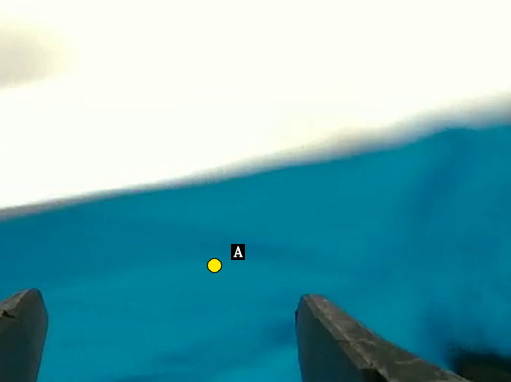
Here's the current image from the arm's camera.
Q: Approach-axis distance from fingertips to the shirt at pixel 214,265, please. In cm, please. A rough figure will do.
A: 8
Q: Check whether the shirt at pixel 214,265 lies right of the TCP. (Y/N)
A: Y
